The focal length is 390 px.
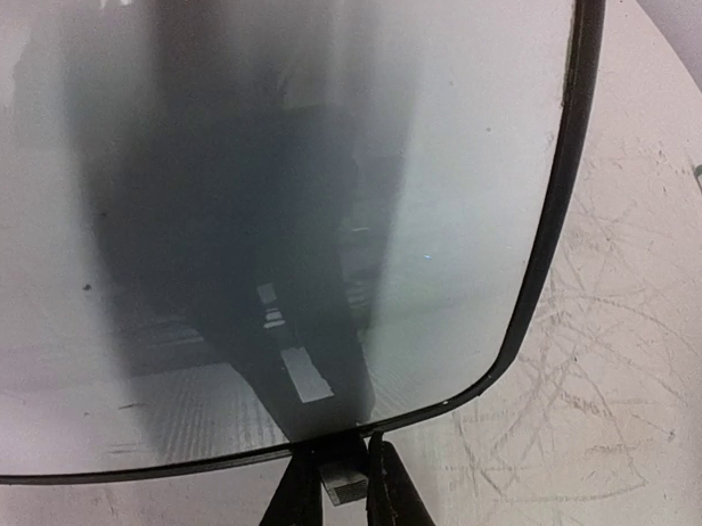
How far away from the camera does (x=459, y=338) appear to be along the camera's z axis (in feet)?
0.257

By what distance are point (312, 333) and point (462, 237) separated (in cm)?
3.0

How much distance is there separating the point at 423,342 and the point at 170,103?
6.1 cm

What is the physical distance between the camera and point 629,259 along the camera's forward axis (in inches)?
6.70

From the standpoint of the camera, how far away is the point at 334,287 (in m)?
0.061

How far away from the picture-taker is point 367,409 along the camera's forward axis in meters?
0.087

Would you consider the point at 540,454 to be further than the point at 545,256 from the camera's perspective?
Yes

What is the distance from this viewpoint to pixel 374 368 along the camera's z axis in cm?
7.7

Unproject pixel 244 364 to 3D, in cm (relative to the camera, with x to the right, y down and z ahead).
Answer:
(-1.9, 1.8, 6.7)

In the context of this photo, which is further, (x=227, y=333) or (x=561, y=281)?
(x=561, y=281)

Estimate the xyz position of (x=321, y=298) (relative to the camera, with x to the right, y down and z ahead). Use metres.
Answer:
(-0.005, 0.006, 0.062)

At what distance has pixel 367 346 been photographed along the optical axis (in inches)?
2.84

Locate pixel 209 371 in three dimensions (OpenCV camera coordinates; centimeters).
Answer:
(-2.6, 2.0, 6.6)

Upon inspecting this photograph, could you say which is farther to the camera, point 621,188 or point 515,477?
point 621,188

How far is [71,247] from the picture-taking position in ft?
0.149

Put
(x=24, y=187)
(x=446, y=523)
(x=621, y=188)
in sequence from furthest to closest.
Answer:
(x=621, y=188) → (x=446, y=523) → (x=24, y=187)

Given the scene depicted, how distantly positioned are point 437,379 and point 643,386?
0.141 meters

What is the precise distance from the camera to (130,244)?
48 mm

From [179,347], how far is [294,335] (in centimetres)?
2.0

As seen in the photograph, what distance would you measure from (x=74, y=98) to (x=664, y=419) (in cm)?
24.1

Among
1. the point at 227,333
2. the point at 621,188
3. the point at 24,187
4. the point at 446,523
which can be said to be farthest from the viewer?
the point at 621,188

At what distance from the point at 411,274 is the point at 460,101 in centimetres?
2.9

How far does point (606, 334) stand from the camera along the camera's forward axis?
0.154m
